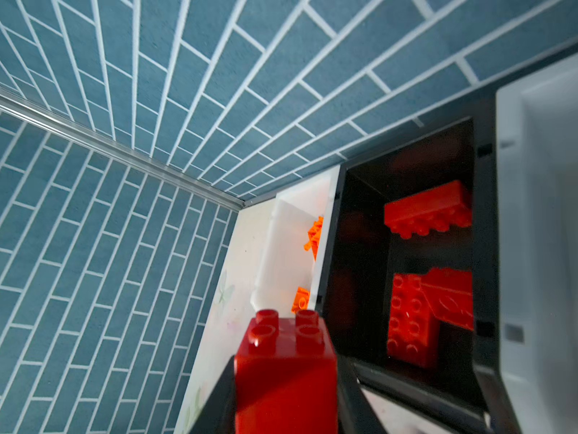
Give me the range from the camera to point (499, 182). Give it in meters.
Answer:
It's about 0.131 meters away.
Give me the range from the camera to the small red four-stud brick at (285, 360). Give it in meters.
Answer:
It's about 0.070 meters away.
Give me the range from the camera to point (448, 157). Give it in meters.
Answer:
It's about 0.191 meters away.
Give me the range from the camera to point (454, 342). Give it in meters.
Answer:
It's about 0.186 meters away.
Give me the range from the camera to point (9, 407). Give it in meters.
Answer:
It's about 0.450 meters away.
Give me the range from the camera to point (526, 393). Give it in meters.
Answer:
It's about 0.101 meters away.
